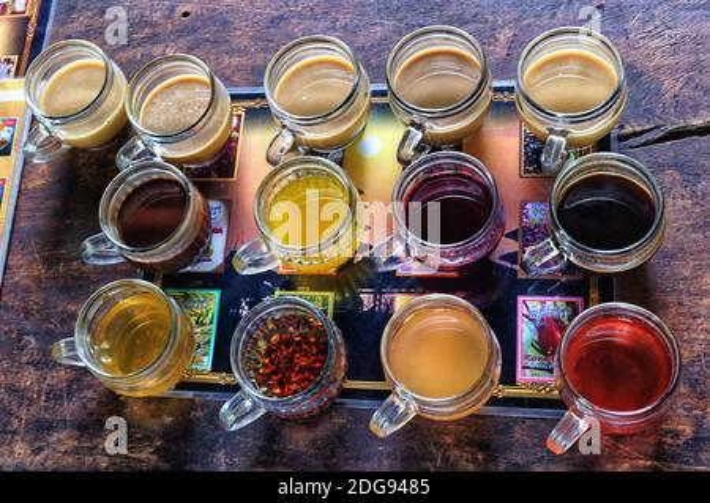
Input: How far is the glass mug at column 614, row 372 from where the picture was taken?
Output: 0.717 m
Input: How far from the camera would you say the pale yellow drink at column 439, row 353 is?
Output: 0.738 m
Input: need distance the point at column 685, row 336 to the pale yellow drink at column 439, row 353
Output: 0.133 m
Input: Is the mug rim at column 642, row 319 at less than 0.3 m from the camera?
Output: nope
